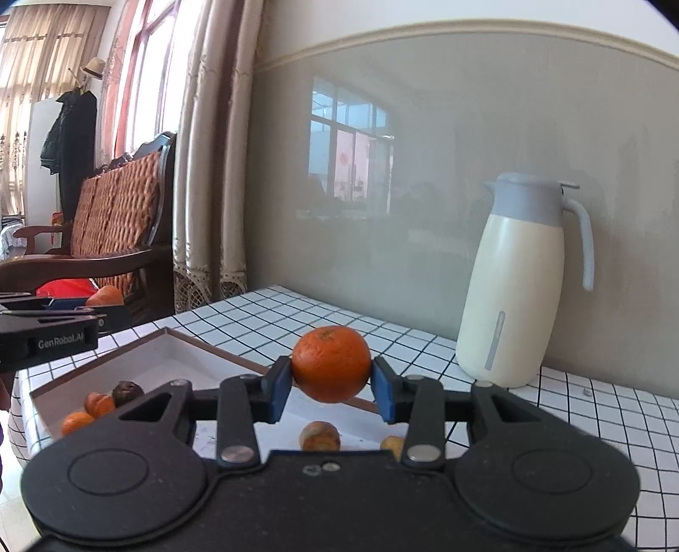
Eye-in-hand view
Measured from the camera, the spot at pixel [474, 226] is 470 millimeters away.
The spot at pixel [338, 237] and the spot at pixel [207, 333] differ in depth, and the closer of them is the spot at pixel [207, 333].
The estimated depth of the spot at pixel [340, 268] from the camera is 641 millimeters.
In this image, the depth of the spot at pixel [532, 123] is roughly 372 millimeters.
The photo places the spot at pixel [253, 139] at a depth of 722 millimeters.
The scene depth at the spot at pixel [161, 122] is 1229 millimeters.
